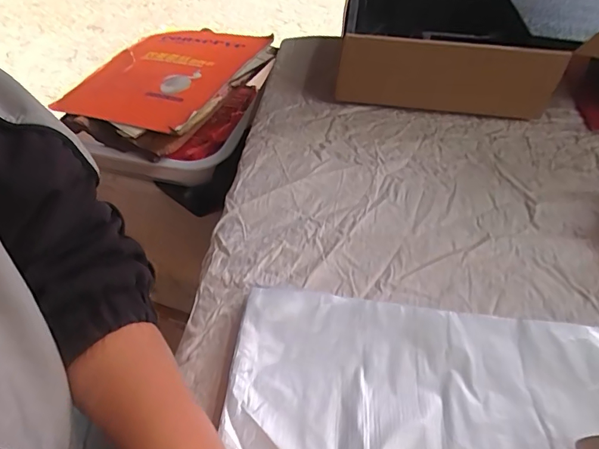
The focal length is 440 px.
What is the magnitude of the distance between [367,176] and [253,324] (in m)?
0.233

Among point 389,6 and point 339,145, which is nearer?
point 339,145

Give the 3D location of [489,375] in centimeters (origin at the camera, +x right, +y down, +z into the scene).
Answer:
(13.9, 11.2, 34.1)

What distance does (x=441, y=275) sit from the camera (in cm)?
40.9

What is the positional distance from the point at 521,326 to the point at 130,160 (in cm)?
53.5

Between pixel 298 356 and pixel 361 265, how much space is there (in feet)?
0.378

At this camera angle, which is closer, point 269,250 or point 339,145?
point 269,250

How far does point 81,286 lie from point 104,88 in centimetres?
50.2

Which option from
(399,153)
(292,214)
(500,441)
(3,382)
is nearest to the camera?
(3,382)

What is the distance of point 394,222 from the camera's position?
45.1cm

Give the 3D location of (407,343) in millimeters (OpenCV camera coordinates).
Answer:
(83, 93, 355)

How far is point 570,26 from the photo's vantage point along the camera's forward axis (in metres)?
0.572

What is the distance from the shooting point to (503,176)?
1.652 feet

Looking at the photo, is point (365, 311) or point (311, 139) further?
point (311, 139)

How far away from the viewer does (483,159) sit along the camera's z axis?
526mm

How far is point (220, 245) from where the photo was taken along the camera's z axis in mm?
432

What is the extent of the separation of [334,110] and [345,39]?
0.086m

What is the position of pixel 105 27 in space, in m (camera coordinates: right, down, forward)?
(-0.895, -0.910, 1.978)

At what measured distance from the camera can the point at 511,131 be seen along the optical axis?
0.571 meters

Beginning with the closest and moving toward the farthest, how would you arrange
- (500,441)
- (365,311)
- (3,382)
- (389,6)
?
1. (3,382)
2. (500,441)
3. (365,311)
4. (389,6)

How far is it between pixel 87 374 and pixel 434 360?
0.805 feet

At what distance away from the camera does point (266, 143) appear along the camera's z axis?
546 mm

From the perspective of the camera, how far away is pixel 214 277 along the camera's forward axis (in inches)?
15.93
